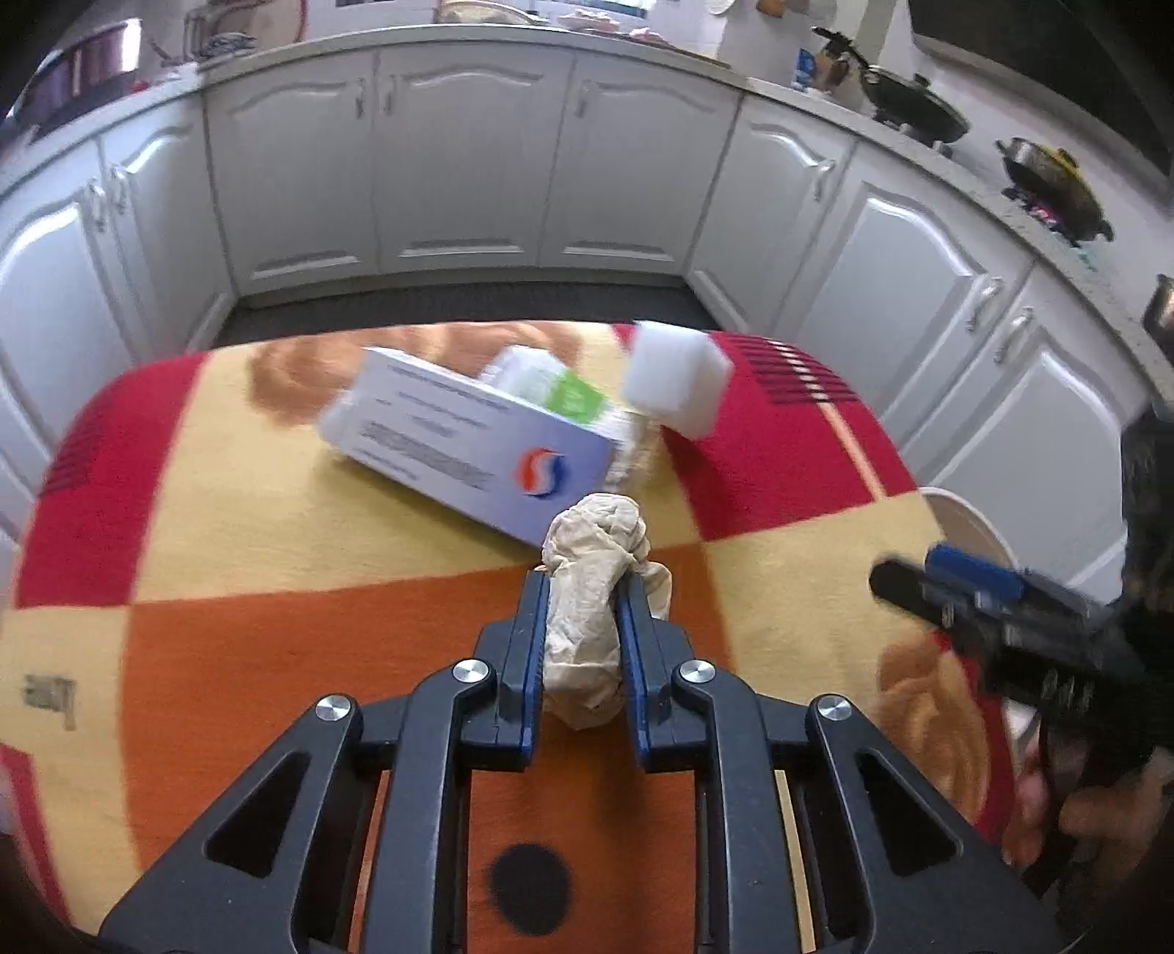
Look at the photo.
A helper must lay a rope straight from the camera to one object. Which requires the shortest rope, the green-and-white packet located at [566, 393] or the crumpled brown paper wad? Format: JSON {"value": "the crumpled brown paper wad"}
With image rows numbered from the top starting at zero, is the row number of the crumpled brown paper wad smaller than that of the white foam block located at [679, 386]? Format: JSON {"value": "no"}
Which would a tape measure from the camera show a bigger reading for, the green-and-white packet located at [566, 393] or the crumpled brown paper wad? Format: JSON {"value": "the green-and-white packet"}
